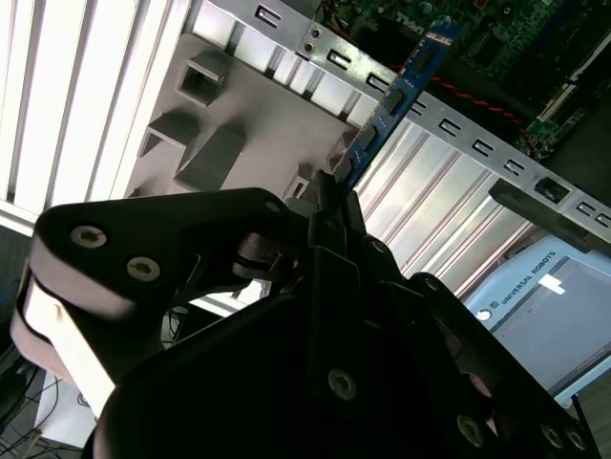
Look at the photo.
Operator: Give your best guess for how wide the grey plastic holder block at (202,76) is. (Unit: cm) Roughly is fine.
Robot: I'd estimate 4 cm.
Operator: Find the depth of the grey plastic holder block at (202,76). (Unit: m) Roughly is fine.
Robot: I'd estimate 0.33 m.
